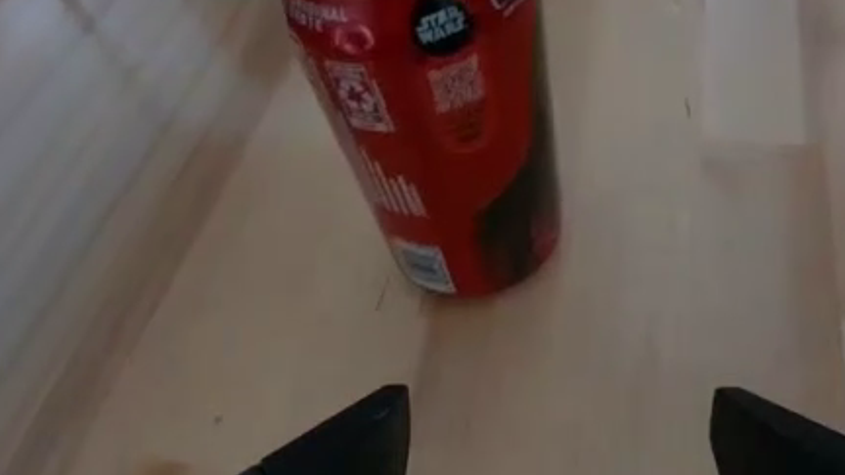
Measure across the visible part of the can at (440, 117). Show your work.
Real span ≈ 5.9 cm
Opposite edges: (333, 128), (547, 107)
Span in the image = √((547 − 333)² + (128 − 107)²) = 215 px
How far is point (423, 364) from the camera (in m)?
0.218
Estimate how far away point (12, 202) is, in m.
0.295
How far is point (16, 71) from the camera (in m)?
0.355
